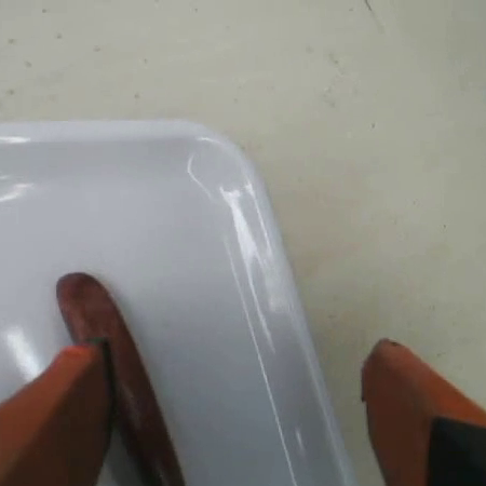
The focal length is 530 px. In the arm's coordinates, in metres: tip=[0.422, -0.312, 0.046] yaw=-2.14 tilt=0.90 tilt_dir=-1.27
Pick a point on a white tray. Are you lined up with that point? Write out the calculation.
White tray: at (156, 207)
Where the gripper would land if it went straight down: (158, 379)
Offset right in the picture ≈ 0.003 m
Offset up in the picture ≈ 0.055 m
Picture right, in the arm's axes = (cos(yaw), sin(yaw)) = (cos(-2.14), sin(-2.14)) = (-0.539, -0.842)
Picture up, in the arm's axes = (-sin(yaw), cos(yaw)) = (0.842, -0.539)
Move = offset right * picture right + offset up * picture up = 0.003 * (-0.539, -0.842) + 0.055 * (0.842, -0.539) = (0.045, -0.032) m
Target = tip + move = (0.422, -0.312) + (0.045, -0.032) = (0.467, -0.344) m
Distance to move = sqrt(0.045^2 + (-0.032)^2) = 0.055 m
Lined up (within 0.02 m)? 0.055 >= 0.02, so no
